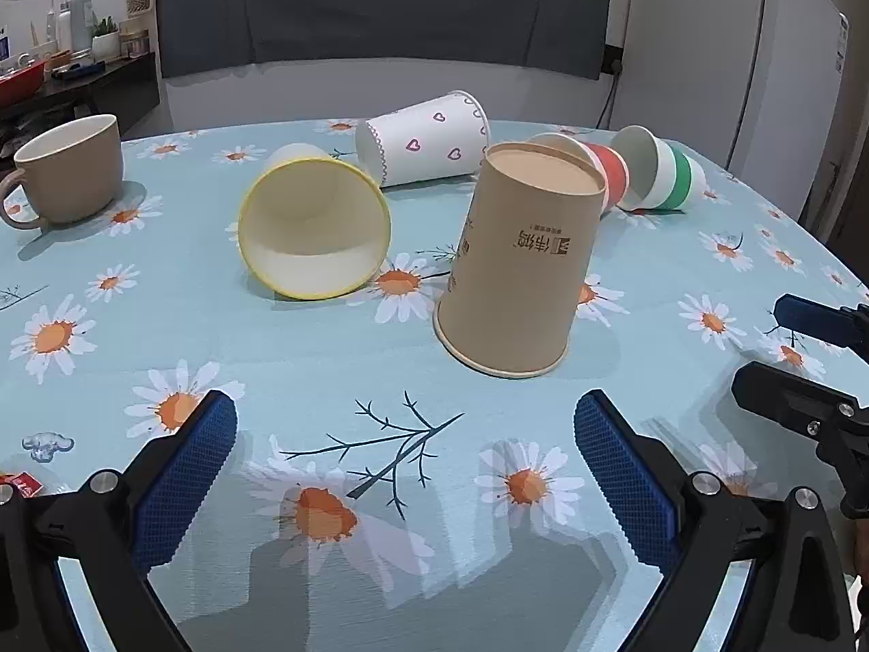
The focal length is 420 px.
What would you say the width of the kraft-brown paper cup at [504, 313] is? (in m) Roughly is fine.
0.05 m.
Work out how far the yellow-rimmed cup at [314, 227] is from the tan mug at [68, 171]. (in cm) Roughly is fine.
20 cm.
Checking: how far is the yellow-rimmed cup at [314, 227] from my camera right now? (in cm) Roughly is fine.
23 cm.
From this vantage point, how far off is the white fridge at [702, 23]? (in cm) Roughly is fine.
67 cm.
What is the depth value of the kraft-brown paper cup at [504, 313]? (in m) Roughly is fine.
0.17 m.
